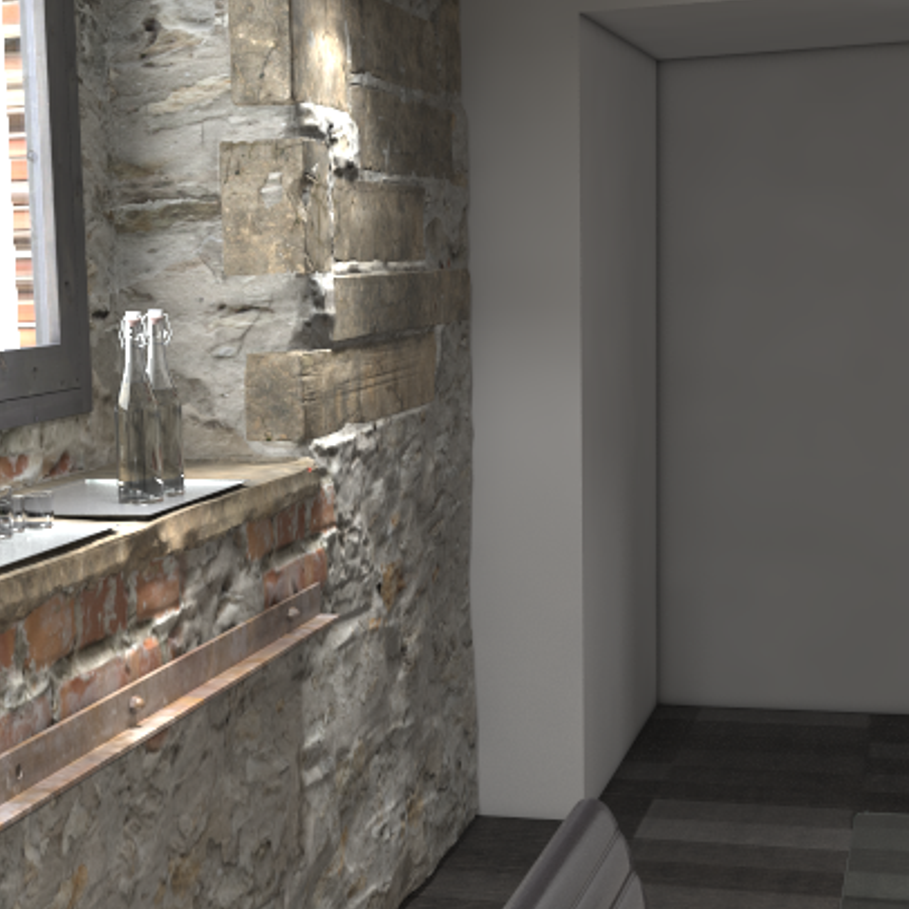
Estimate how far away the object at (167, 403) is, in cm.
322.6
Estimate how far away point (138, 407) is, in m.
3.102
